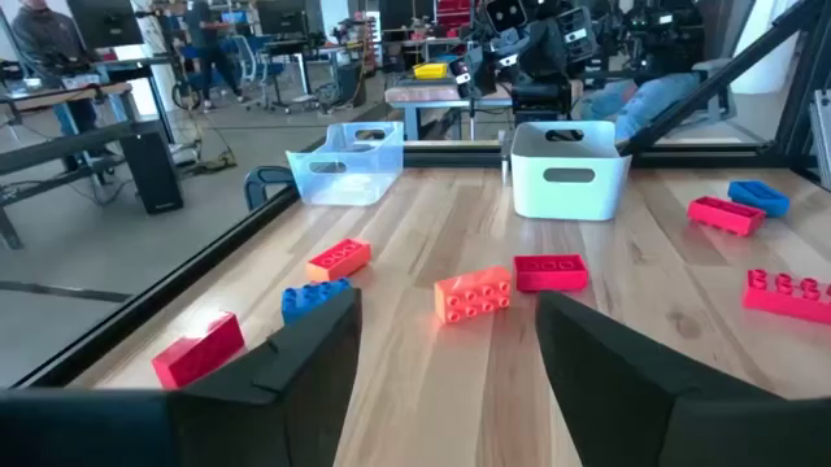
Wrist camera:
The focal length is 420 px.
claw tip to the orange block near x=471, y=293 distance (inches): 10
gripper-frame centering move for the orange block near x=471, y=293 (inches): right by 1 / down by 4
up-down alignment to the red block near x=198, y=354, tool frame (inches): down by 5
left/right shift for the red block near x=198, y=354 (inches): left by 7
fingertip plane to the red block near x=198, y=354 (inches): 7
